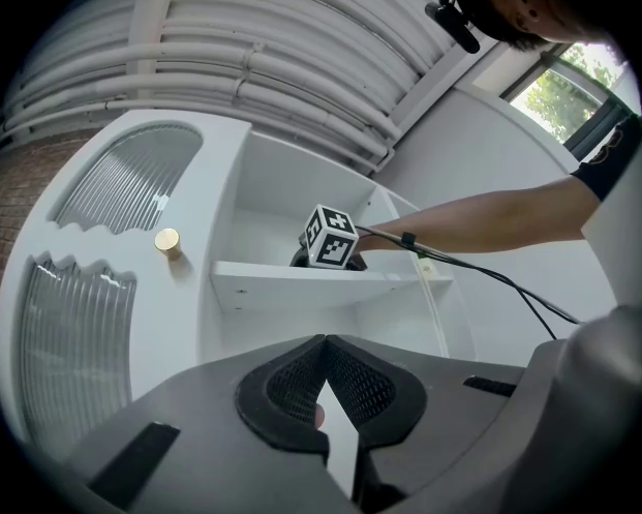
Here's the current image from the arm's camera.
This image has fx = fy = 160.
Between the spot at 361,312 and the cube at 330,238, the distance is 0.333 meters.
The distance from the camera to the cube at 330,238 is 0.228 meters.
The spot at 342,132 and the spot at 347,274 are 0.962 meters apart.
